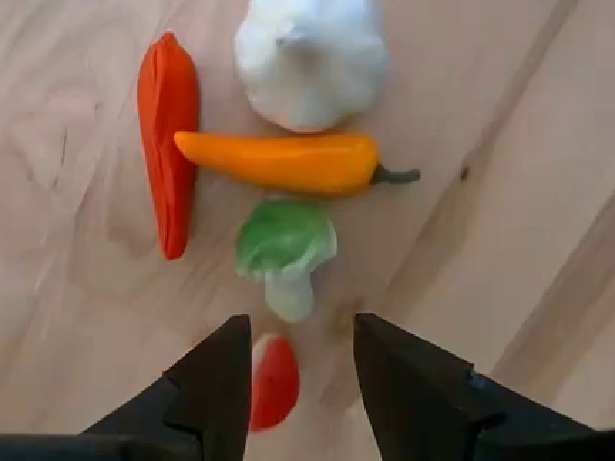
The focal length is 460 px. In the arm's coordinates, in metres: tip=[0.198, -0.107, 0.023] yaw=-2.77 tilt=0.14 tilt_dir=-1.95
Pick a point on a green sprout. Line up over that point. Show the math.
Green sprout: pixel (284, 248)
Where the gripper would land: (286, 310)
Gap right in the image ≈ -0.002 m
Gap up in the image ≈ 0.020 m
Image right, in the arm's axes = (cos(yaw), sin(yaw)) = (cos(-2.77), sin(-2.77)) = (-0.932, -0.363)
Image up, in the arm's axes = (-sin(yaw), cos(yaw)) = (0.363, -0.932)
Move = gap right * image right + gap up * image up = -0.002 * (-0.932, -0.363) + 0.020 * (0.363, -0.932) = (0.009, -0.018) m
Goal = tip + move = (0.198, -0.107) + (0.009, -0.018) = (0.207, -0.125) m
Length of the move = sqrt(0.009^2 + (-0.018)^2) = 0.02012 m
Lined up to begin with (within 0.02 m)? 0.02012 >= 0.02, so no
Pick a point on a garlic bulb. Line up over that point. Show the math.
Garlic bulb: pixel (312, 56)
Where the gripper would land: (286, 310)
Gap right in the image ≈ 0.003 m
Gap up in the image ≈ 0.063 m
Image right, in the arm's axes = (cos(yaw), sin(yaw)) = (cos(-2.77), sin(-2.77)) = (-0.932, -0.363)
Image up, in the arm's axes = (-sin(yaw), cos(yaw)) = (0.363, -0.932)
Move = gap right * image right + gap up * image up = 0.003 * (-0.932, -0.363) + 0.063 * (0.363, -0.932) = (0.020, -0.060) m
Goal = tip + move = (0.198, -0.107) + (0.020, -0.060) = (0.218, -0.167) m
Length of the move = sqrt(0.020^2 + (-0.060)^2) = 0.063 m
Lined up to begin with (within 0.02 m)? 0.063 >= 0.02, so no
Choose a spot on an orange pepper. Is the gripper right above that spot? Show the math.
Orange pepper: pixel (284, 161)
Where the gripper would land: (286, 310)
Gap right in the image ≈ -0.001 m
Gap up in the image ≈ 0.040 m
Image right, in the arm's axes = (cos(yaw), sin(yaw)) = (cos(-2.77), sin(-2.77)) = (-0.932, -0.363)
Image up, in the arm's axes = (-sin(yaw), cos(yaw)) = (0.363, -0.932)
Move = gap right * image right + gap up * image up = -0.001 * (-0.932, -0.363) + 0.040 * (0.363, -0.932) = (0.015, -0.037) m
Goal = tip + move = (0.198, -0.107) + (0.015, -0.037) = (0.213, -0.144) m
Length of the move = sqrt(0.015^2 + (-0.037)^2) = 0.040 m
Lined up (within 0.02 m)? 0.040 >= 0.02, so no
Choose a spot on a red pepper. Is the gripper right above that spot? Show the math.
Red pepper: pixel (170, 138)
Where the gripper would land: (286, 310)
Gap right in the image ≈ -0.030 m
Gap up in the image ≈ 0.046 m
Image right, in the arm's axes = (cos(yaw), sin(yaw)) = (cos(-2.77), sin(-2.77)) = (-0.932, -0.363)
Image up, in the arm's axes = (-sin(yaw), cos(yaw)) = (0.363, -0.932)
Move = gap right * image right + gap up * image up = -0.030 * (-0.932, -0.363) + 0.046 * (0.363, -0.932) = (0.045, -0.032) m
Goal = tip + move = (0.198, -0.107) + (0.045, -0.032) = (0.243, -0.139) m
Length of the move = sqrt(0.045^2 + (-0.032)^2) = 0.055 m
Lined up (within 0.02 m)? 0.055 >= 0.02, so no
